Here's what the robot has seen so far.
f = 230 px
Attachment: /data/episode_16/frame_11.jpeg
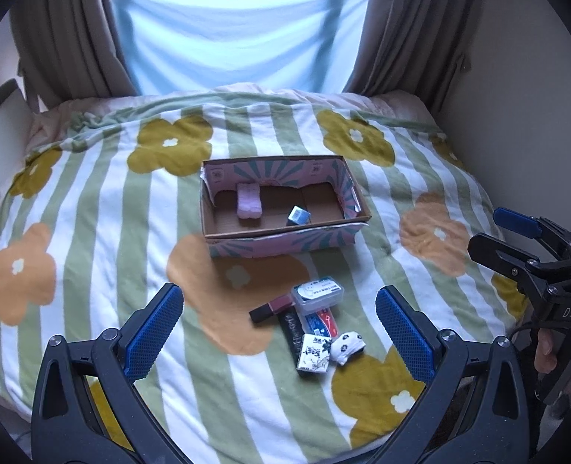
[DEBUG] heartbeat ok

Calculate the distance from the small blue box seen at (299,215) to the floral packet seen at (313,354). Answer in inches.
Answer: Roughly 11.0 inches
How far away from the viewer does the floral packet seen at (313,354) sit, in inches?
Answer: Roughly 13.0 inches
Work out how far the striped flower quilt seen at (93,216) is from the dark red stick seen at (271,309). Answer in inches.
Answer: Roughly 18.1 inches
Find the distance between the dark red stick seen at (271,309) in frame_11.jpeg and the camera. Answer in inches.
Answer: Roughly 15.2 inches
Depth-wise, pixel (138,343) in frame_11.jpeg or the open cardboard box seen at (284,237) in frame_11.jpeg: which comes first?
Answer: Pixel (138,343) in frame_11.jpeg
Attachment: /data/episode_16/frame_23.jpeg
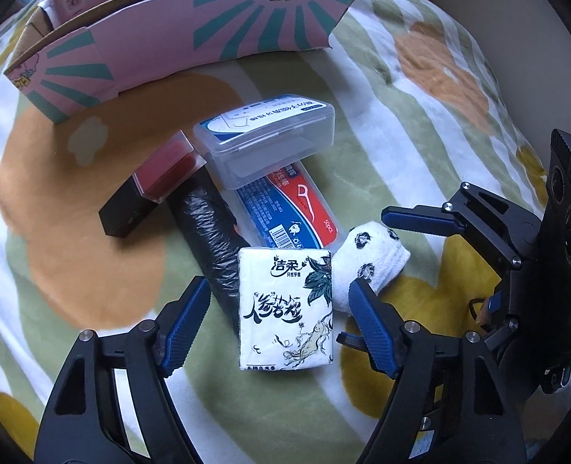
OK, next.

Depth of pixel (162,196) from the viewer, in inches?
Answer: Roughly 5.1 inches
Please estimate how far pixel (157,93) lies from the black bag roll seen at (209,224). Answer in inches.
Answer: Roughly 5.2 inches
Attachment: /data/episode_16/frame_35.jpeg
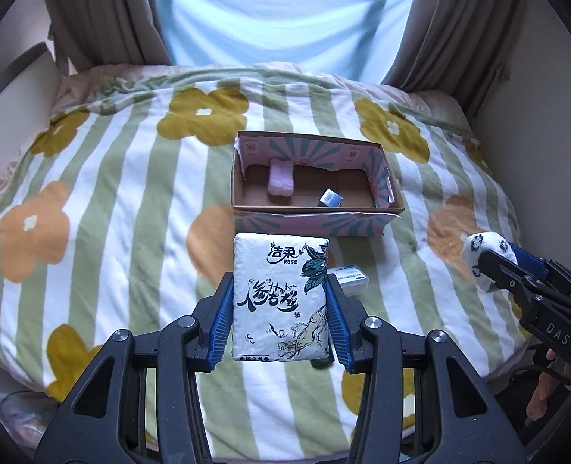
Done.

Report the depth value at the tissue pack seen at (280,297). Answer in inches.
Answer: Roughly 4.0 inches
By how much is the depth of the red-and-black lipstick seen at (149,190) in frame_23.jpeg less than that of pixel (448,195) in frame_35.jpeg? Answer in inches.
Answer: 16.3 inches
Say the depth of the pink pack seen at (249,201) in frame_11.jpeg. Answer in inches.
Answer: Roughly 19.0 inches
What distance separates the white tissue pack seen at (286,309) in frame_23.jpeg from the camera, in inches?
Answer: Roughly 4.1 inches
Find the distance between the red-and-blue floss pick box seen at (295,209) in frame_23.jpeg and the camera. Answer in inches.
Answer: Roughly 5.7 inches
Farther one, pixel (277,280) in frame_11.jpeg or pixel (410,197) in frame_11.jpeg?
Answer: Pixel (410,197) in frame_11.jpeg
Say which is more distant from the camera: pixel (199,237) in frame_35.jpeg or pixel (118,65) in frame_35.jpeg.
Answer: Pixel (118,65) in frame_35.jpeg
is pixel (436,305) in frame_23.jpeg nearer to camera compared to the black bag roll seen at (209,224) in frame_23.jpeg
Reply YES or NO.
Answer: NO
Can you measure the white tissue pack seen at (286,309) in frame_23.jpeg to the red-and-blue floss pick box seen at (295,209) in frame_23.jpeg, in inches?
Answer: Roughly 2.5 inches
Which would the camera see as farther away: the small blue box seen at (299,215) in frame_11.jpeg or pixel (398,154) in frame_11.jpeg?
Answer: Pixel (398,154) in frame_11.jpeg
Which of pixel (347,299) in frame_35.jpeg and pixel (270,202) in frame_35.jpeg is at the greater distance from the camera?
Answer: Pixel (270,202) in frame_35.jpeg
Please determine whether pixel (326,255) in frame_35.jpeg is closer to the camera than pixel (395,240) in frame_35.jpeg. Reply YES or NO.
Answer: YES
